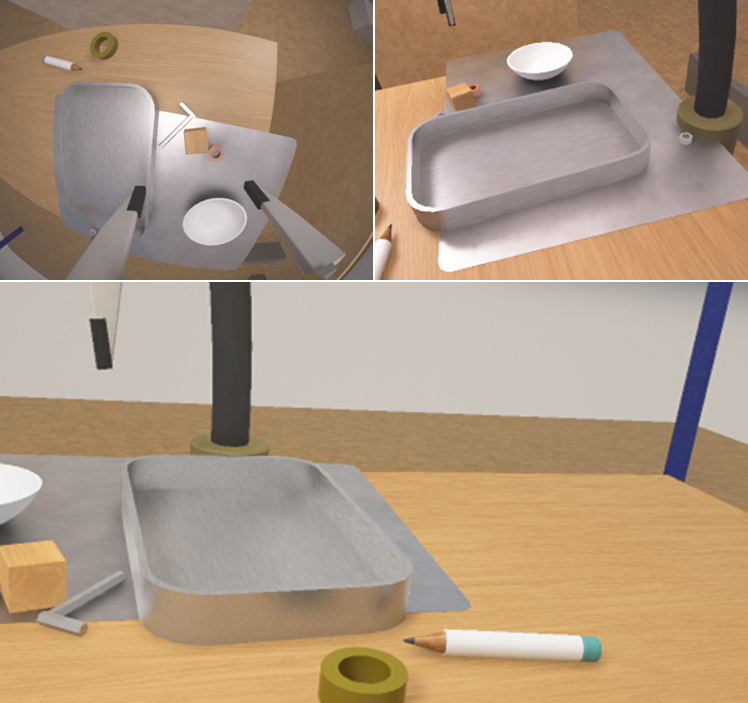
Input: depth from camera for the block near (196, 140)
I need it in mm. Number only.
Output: 255
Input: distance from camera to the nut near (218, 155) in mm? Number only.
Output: 286
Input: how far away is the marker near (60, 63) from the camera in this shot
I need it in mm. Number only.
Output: 254
